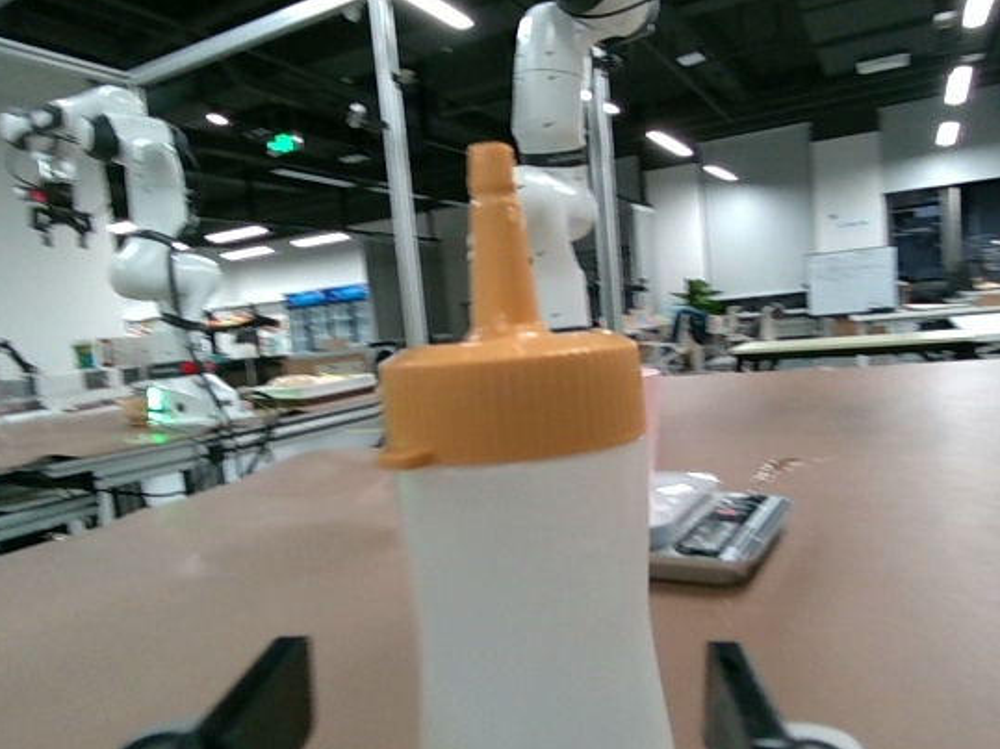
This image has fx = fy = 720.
### Estimate how much forward motion is left before the fingertips come level with the scale @ (x=715, y=534). Answer in centimeters.
27.8 cm.

### sideways + vertical offset from gripper axis to the bottle @ (x=516, y=449)
Answer in centimeters.
Right 0.3 cm / up 5.6 cm.

### Would the gripper have to move left or right to meet the scale @ (x=715, y=534)?
Right.

